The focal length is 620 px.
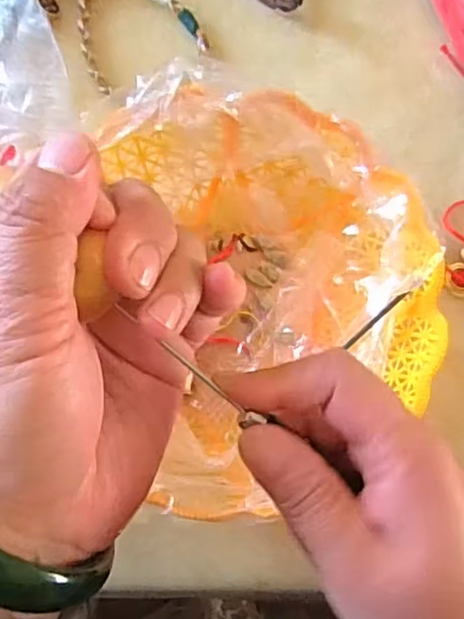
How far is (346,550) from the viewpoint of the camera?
7.70 inches

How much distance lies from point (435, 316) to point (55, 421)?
205 millimetres

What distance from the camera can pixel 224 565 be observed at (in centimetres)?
32.7

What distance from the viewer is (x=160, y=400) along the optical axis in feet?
0.718

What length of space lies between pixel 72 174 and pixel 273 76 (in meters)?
0.228

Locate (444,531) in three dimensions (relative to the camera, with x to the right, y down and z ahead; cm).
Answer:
(7.3, 7.6, 19.9)

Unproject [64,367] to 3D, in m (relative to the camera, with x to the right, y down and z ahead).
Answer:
(-0.046, 0.017, 0.174)

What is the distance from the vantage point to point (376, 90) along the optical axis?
1.279 feet

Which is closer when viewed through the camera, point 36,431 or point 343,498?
point 36,431

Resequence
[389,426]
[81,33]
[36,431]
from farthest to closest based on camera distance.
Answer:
[81,33]
[389,426]
[36,431]

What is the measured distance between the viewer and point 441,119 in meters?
0.385

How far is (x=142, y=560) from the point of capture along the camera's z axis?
0.328 meters

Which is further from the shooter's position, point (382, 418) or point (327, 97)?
point (327, 97)

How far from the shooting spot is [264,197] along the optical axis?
0.351 m

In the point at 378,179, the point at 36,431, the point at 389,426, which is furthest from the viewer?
the point at 378,179

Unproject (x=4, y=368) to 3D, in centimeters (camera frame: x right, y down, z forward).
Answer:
(-5.9, 1.6, 16.8)

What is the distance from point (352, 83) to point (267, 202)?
3.87 inches

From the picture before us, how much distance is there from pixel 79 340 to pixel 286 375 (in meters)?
0.068

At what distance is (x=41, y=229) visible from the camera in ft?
0.560

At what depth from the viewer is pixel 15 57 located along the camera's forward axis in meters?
0.277

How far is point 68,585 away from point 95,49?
29.1 centimetres
